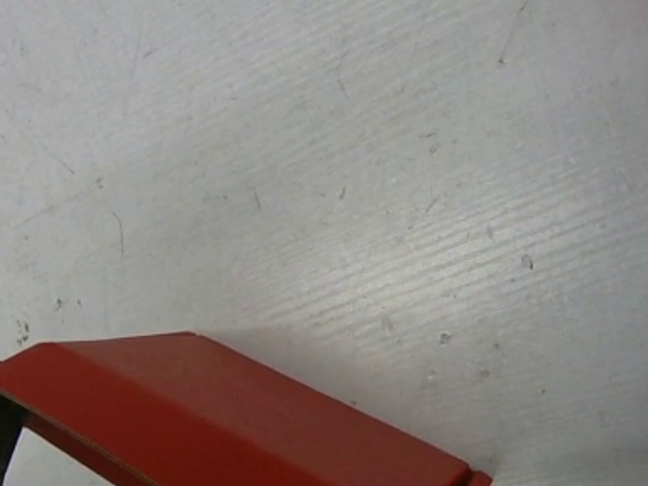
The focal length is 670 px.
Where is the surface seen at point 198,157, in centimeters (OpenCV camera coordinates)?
(-4.8, -3.2, 26.0)

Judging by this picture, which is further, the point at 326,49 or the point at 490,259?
the point at 326,49

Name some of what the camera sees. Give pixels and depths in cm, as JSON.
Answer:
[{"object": "paper box", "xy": [255, 432], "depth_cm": 16.7}]

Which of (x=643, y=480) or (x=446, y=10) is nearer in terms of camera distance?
(x=643, y=480)

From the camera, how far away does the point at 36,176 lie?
294mm

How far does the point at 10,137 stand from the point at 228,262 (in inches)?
5.01

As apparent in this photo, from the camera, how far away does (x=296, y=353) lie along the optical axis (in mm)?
238

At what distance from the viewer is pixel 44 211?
0.291 m

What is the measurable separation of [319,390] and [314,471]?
0.079 metres

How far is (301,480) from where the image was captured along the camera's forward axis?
15.0 centimetres

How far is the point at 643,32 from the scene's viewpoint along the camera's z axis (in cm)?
19.7

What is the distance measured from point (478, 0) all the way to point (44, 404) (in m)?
0.176

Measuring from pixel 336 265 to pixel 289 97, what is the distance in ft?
0.209

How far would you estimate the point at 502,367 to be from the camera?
0.208 meters

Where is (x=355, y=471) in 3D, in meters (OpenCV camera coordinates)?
(0.008, 0.058, 0.165)

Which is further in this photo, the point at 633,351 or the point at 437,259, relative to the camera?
the point at 437,259

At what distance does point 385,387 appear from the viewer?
0.733ft

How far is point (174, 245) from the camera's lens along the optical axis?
0.860 feet
